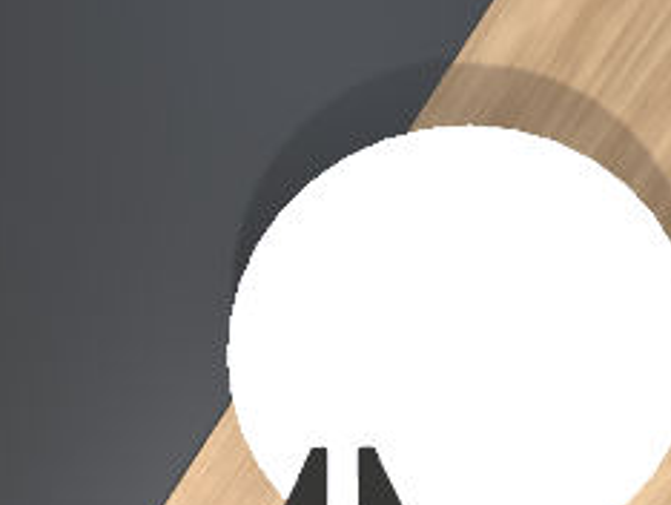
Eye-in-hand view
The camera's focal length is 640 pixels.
For this image, is the plate at x=465, y=340 less than 20 cm away from the camera? Yes or no? no
Depth to the point at x=589, y=18, please. (Unit: cm) Tell me briefly. About 25.5 cm.
Work out how far the point at x=612, y=167 is from the plate at x=465, y=340. (Unit: cm) Tell me briefly. Around 9.3 cm, point to point.
depth from camera for the point at x=626, y=460
(Unit: cm) Tell me briefly. Its depth is about 27.3 cm.
So how far away from us is the point at x=44, y=360 in this picture? (Unit: cm) Tell me briefly. 28.6 cm or so.
